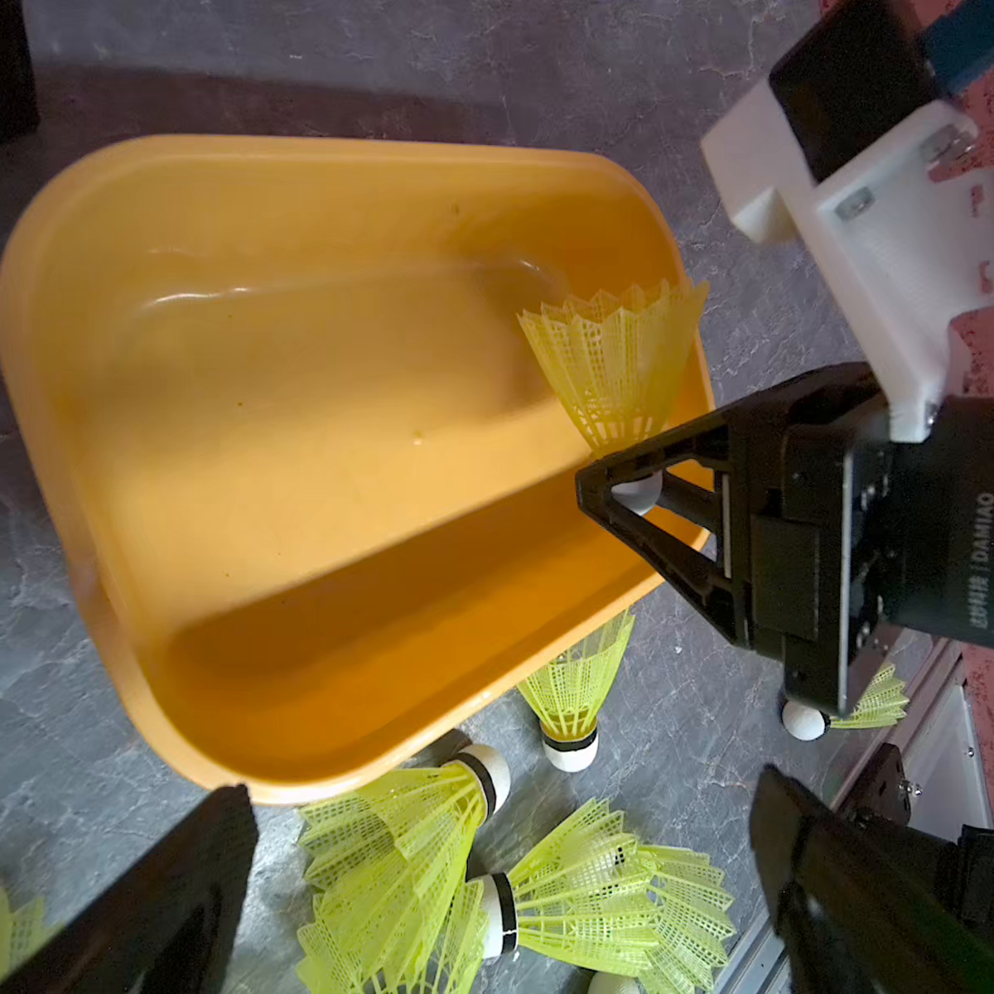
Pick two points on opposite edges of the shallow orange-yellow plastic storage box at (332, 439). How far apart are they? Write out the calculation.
True size: about 17.0 cm
Edge pixels: (316, 797), (346, 141)
Size in the image = sqrt((346 - 316)^2 + (797 - 141)^2) = 657 px
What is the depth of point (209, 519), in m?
0.19
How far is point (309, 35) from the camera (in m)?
0.23
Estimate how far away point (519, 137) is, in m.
0.29
